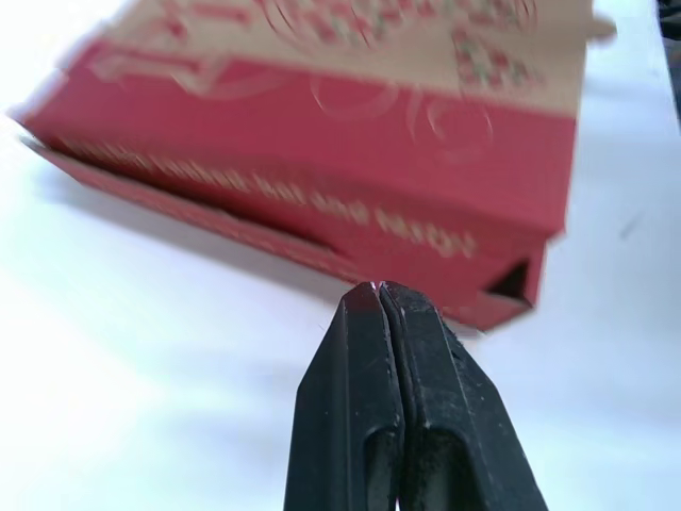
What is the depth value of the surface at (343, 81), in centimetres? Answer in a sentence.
The camera is separated from the surface at (343, 81) by 15.1 centimetres.
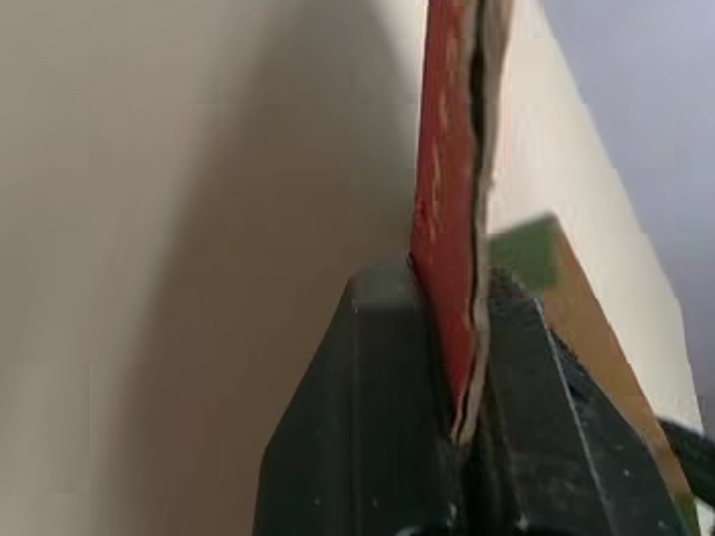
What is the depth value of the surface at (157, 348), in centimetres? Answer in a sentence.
The camera is separated from the surface at (157, 348) by 15.9 centimetres.
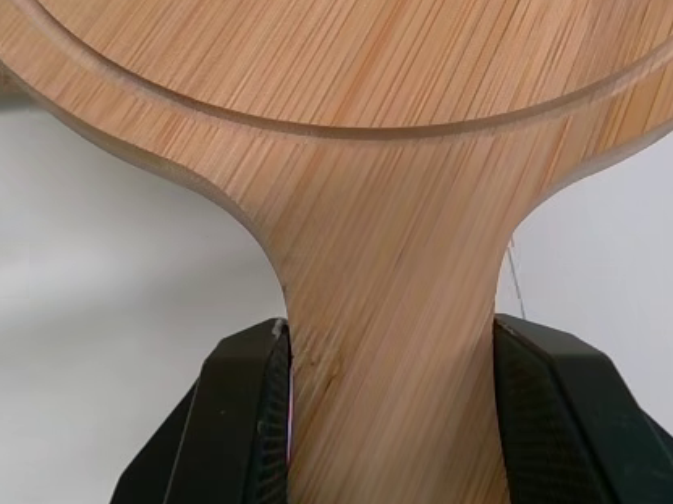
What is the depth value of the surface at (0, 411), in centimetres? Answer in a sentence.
The camera is separated from the surface at (0, 411) by 17.0 centimetres.
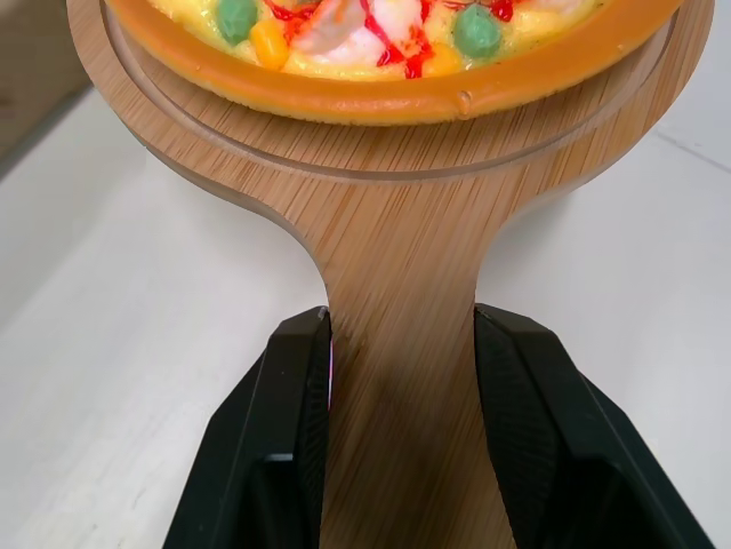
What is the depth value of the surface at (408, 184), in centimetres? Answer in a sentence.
The camera is separated from the surface at (408, 184) by 10.5 centimetres.
